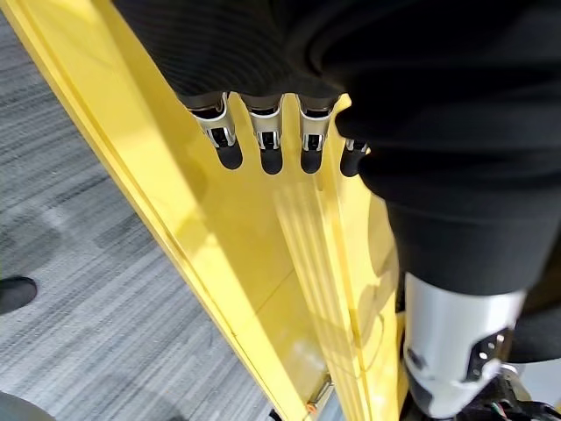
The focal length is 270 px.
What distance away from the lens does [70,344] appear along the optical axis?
1.907ft

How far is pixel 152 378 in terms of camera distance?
2.363ft

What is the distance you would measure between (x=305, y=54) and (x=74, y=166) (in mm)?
651

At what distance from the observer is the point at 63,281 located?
0.56m

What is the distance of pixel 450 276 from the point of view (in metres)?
0.06

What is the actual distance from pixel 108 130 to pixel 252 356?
23.90 inches

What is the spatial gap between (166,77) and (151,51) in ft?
0.04

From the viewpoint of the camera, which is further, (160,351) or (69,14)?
(160,351)

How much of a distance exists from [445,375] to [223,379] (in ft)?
3.15

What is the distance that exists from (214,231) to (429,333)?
565 millimetres

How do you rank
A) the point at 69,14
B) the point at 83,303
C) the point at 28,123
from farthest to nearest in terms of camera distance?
1. the point at 83,303
2. the point at 28,123
3. the point at 69,14

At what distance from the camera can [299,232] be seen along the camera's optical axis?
266mm

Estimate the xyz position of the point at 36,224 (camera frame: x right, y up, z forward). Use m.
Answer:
(-0.471, 0.002, 0.517)

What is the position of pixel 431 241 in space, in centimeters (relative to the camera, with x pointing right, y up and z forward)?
(3.3, -0.3, 6.2)

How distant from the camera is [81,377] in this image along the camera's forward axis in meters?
0.60

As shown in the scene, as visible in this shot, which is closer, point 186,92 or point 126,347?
point 186,92

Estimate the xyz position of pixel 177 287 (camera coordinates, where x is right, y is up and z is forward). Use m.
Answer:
(-0.291, -0.163, 0.732)

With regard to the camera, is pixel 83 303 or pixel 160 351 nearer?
pixel 83 303

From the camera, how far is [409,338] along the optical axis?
0.09m

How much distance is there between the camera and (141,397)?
70.6 cm

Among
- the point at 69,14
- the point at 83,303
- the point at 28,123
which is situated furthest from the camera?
the point at 83,303

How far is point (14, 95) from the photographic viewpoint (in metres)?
0.47

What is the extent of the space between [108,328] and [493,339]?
0.75 m
